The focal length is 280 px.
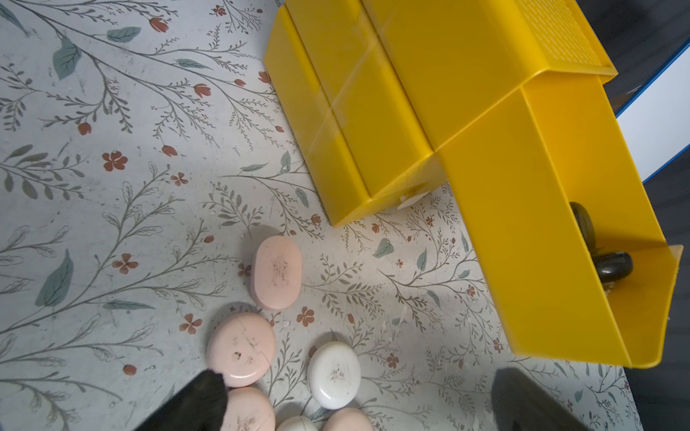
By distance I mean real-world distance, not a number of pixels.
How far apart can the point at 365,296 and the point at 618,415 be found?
52.1cm

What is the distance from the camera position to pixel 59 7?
0.258m

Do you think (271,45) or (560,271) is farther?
(271,45)

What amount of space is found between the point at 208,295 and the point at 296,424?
11.6 cm

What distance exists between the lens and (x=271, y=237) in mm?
250

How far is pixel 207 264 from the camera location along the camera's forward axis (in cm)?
24.2

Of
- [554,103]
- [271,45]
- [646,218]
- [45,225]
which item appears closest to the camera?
[45,225]

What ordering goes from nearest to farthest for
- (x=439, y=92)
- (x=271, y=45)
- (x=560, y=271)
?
(x=560, y=271), (x=439, y=92), (x=271, y=45)

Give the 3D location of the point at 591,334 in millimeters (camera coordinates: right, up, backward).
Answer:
(123, -56, -136)

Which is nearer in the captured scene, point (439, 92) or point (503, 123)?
point (503, 123)

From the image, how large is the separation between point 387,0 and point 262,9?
25.7cm

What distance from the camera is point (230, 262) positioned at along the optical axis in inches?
9.87

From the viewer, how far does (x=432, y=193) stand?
412 millimetres

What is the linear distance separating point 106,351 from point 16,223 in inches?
3.88

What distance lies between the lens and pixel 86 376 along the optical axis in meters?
0.186

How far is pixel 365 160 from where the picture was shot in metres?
0.238

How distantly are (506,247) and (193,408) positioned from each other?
6.40 inches

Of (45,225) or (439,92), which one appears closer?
(439,92)

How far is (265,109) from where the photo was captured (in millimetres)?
325

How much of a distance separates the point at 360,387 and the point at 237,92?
1.013ft

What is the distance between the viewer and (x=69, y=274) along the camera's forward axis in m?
0.199

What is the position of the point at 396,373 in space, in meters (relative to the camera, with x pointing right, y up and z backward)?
(0.054, -0.153, -0.288)

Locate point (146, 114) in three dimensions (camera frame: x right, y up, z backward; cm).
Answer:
(-17.4, 8.3, -26.0)
